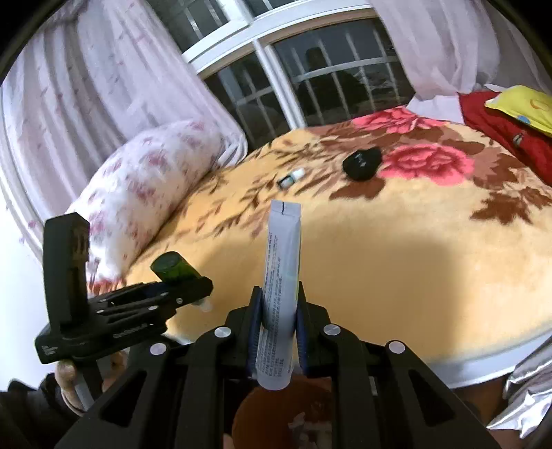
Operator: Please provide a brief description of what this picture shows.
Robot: The picture shows black robotic equipment in front of a bed with a floral-patterned cover, with a few small items on it and a window behind it.
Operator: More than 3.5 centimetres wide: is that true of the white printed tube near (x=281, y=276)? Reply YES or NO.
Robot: NO.
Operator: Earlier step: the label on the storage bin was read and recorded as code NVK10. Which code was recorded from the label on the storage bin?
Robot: NVK10
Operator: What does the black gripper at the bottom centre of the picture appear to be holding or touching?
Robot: A slender white object with printing
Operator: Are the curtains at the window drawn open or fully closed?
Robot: The curtains are drawn open.
